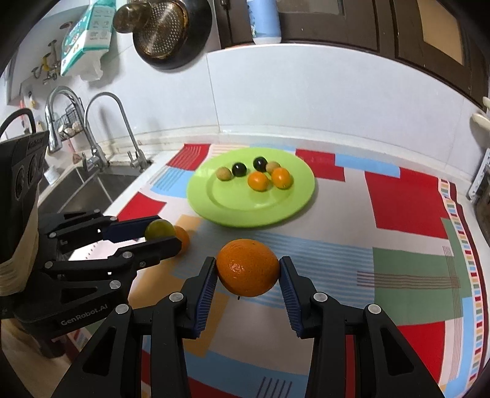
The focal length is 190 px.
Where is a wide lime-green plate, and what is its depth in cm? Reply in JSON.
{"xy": [245, 211], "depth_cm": 27.9}
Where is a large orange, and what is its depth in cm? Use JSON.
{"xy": [248, 268], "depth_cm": 10.4}
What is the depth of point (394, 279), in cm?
17.5
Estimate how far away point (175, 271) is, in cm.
22.5
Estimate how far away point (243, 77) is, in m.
0.320
